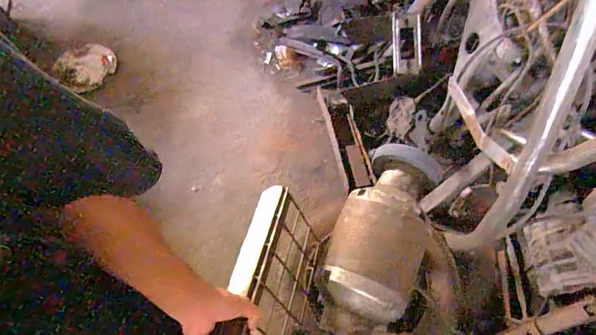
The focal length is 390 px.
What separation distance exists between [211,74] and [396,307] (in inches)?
45.86

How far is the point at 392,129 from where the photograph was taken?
124.7cm

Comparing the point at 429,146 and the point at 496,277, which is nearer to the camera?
the point at 496,277

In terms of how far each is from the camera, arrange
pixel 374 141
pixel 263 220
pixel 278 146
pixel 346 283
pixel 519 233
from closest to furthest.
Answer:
pixel 346 283 → pixel 263 220 → pixel 519 233 → pixel 374 141 → pixel 278 146

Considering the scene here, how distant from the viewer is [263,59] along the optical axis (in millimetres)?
1655

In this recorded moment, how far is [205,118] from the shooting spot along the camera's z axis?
150.4 cm

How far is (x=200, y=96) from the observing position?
1499mm

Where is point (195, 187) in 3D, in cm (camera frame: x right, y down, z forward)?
(-36.0, 7.1, 139.2)

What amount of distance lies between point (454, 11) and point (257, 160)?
0.87 meters

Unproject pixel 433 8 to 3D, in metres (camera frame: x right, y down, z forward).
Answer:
(0.491, -0.575, 1.373)

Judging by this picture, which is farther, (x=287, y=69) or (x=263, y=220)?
(x=287, y=69)

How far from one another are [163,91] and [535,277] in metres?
1.34

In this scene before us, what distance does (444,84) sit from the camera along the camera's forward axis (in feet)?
3.73

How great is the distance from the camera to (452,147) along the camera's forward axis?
113.2 centimetres

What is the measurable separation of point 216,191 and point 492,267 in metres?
0.94

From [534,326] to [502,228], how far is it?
0.26 meters

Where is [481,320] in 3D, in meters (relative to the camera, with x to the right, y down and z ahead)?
(0.515, 0.428, 1.054)

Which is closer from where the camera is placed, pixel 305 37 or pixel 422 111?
pixel 422 111

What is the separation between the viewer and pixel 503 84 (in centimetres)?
98.7

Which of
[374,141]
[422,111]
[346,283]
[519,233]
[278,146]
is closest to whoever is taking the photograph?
[346,283]

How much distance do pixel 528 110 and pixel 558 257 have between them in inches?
15.12

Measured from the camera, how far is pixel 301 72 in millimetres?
1591

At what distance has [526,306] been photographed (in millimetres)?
989
